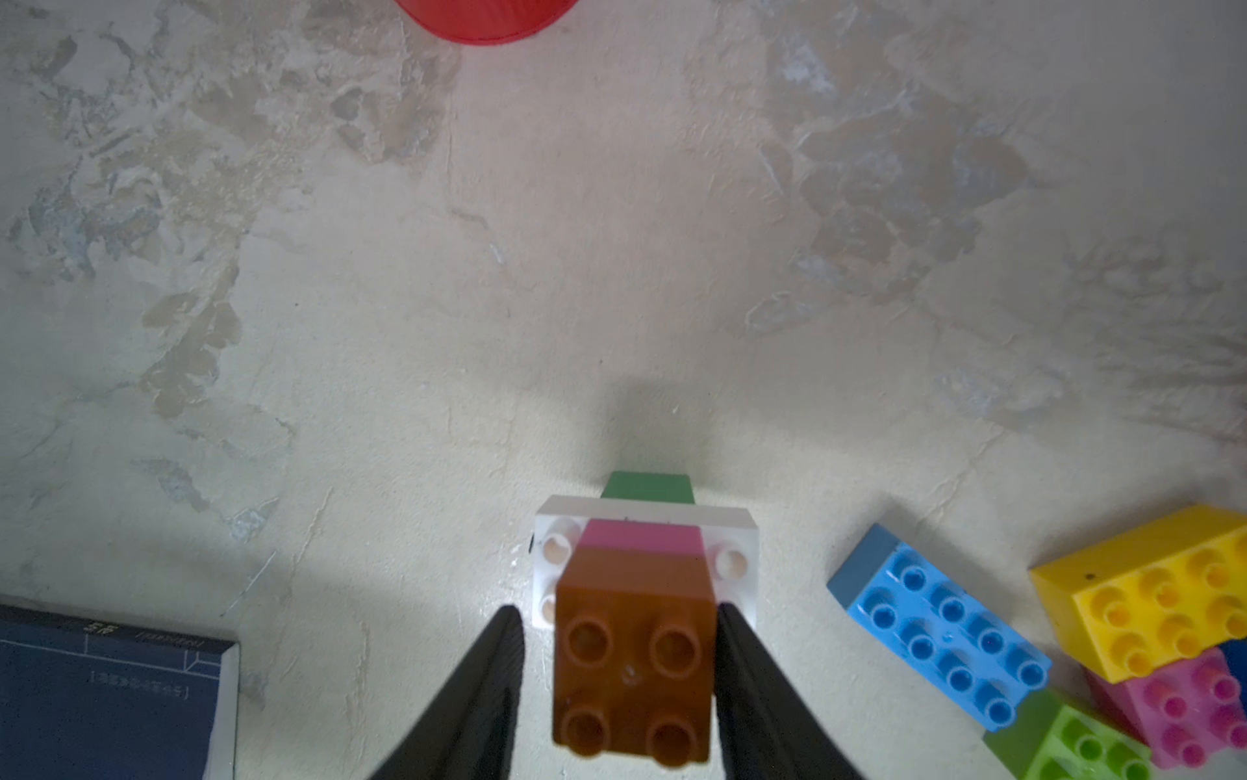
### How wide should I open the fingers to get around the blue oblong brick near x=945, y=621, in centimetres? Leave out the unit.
3

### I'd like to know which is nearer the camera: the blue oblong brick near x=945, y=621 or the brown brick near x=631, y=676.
brown brick

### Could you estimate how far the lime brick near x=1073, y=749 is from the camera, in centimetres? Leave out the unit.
15

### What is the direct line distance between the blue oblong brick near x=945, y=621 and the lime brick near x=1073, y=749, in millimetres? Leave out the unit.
59

